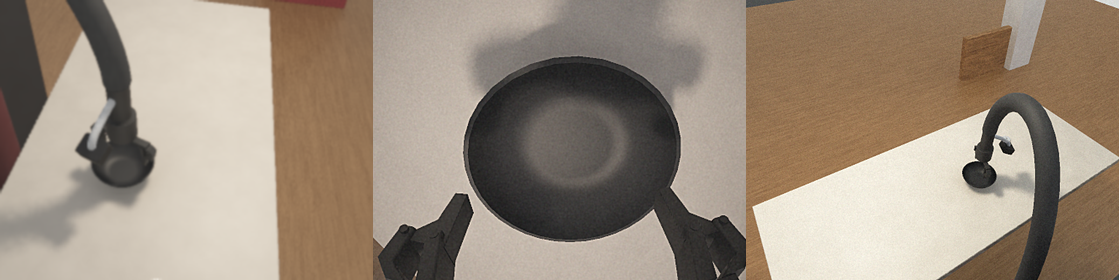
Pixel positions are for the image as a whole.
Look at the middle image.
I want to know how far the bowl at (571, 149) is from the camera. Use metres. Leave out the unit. 0.161
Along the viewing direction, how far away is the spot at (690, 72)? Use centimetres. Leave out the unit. 13.8
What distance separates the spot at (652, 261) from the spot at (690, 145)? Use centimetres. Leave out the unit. 16.2
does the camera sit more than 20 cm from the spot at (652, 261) yes
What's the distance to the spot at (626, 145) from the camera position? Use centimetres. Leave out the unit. 15.8
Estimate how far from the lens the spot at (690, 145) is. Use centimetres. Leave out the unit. 16.4
